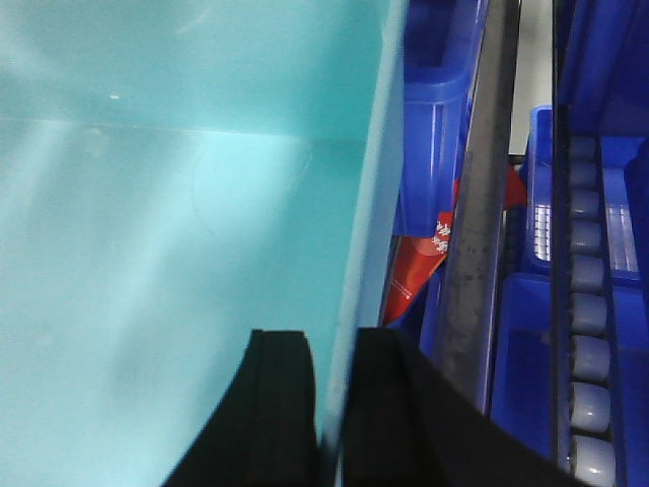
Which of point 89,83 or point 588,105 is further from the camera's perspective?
point 588,105

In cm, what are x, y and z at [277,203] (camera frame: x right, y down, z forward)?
(-2.2, -1.1, 23.4)

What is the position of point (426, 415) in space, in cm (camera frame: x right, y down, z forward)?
(1.6, 2.9, 7.8)

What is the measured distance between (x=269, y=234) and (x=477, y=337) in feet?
0.602

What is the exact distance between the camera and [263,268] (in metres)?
0.227

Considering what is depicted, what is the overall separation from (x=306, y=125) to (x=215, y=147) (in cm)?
4.7

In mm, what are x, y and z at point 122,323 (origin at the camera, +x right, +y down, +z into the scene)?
(-90, 43, 226)

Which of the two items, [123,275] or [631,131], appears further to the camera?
[631,131]

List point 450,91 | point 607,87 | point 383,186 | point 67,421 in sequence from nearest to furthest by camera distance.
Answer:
point 383,186 < point 67,421 < point 450,91 < point 607,87

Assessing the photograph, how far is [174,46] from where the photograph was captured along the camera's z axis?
0.217 meters

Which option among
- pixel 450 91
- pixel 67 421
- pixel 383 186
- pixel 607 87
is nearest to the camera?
pixel 383 186

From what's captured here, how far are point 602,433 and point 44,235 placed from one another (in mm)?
339

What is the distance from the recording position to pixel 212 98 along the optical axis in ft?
0.768

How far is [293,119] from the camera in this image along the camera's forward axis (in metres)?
0.238

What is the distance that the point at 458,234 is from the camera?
15.32 inches

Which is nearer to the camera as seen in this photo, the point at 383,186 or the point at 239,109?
the point at 383,186

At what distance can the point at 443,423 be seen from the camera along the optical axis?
0.076m

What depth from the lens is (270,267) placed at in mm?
226

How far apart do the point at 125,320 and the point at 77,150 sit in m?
0.093

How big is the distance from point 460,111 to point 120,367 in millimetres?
240

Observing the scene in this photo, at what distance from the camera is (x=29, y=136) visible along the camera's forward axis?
0.264 meters

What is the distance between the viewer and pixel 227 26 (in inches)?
8.15

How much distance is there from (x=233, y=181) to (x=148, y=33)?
73mm
